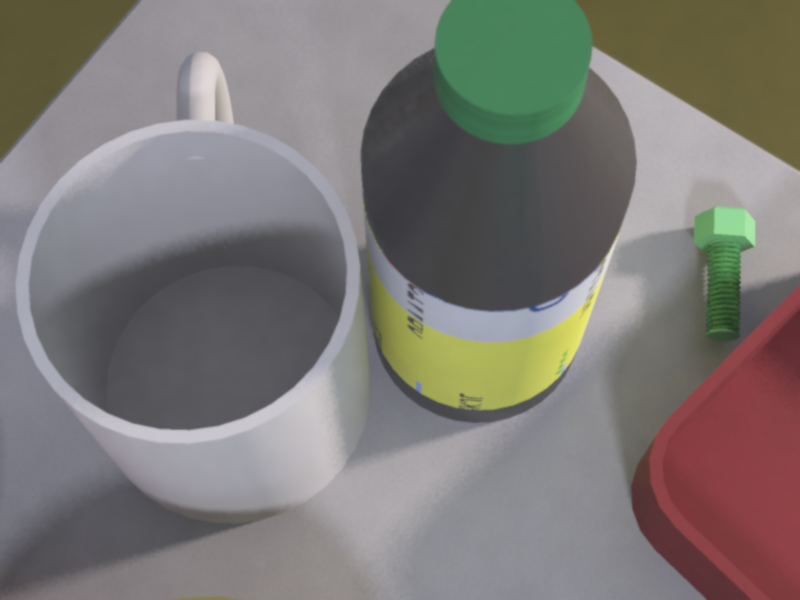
- please estimate depth for the point at (793, 212)
In centimeters, please.
- 45.3 centimeters
- How far off is the bottle at (492, 206) from the mug at (202, 310) (centimeters)?
- 15.6 centimeters
- If you measured straight from the bolt at (723, 265) to the point at (595, 256) with a ruler, what would you get (centimeters)?
- 12.0 centimeters
- How much distance lies between the point at (433, 465) and the point at (215, 353), point to point (centimeters)?
- 7.2 centimeters
- How much distance separates the camera from the mug at (202, 310) (centimeters)?
- 44.0 centimeters
- In this image, which is closer: the bolt at (723, 265) or the bottle at (492, 206)?
- The bottle
- In the actual world, the point at (92, 263) is how far from the point at (793, 212) (centimeters)?
- 21.1 centimeters
- Checking: how far is the point at (215, 353) from my camera right now (centimeters)?
- 43.5 centimeters
